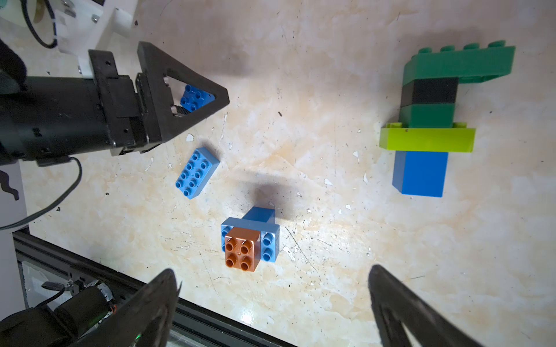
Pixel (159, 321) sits 0.083 metres from the camera.
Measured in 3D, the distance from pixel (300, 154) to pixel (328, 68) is 0.094 metres.
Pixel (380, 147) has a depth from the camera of 0.206 metres.
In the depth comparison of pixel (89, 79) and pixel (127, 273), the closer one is pixel (89, 79).
